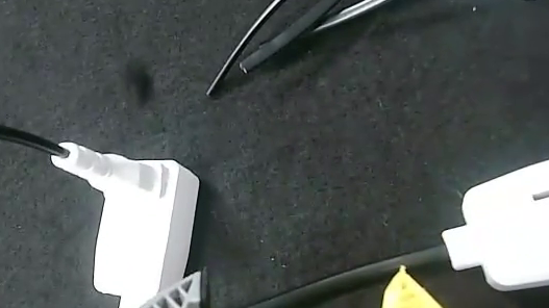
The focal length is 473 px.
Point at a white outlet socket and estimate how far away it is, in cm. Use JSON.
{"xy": [522, 236], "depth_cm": 12.0}
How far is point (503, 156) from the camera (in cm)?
14.3
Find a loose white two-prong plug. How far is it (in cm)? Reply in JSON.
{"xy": [141, 227], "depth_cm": 16.1}
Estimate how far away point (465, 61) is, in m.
0.15
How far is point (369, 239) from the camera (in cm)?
15.1
